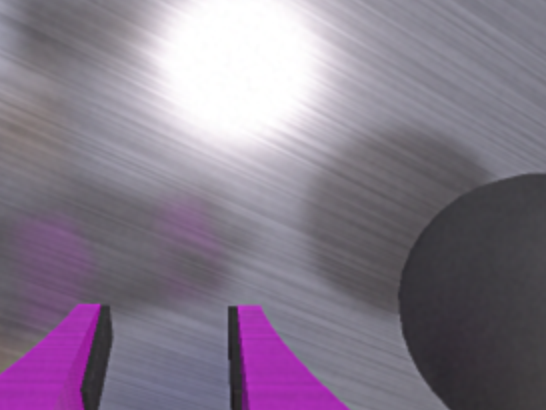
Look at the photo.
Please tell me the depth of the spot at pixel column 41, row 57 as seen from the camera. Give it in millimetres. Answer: 118 millimetres
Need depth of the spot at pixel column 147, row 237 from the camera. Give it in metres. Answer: 0.139 metres
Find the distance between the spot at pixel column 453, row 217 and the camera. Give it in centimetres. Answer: 13.6 centimetres
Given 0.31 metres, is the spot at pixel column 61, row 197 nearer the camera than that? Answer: Yes
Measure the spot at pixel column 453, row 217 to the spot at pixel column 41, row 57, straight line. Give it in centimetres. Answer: 10.3 centimetres
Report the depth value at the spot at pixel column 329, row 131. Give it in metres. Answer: 0.147 metres
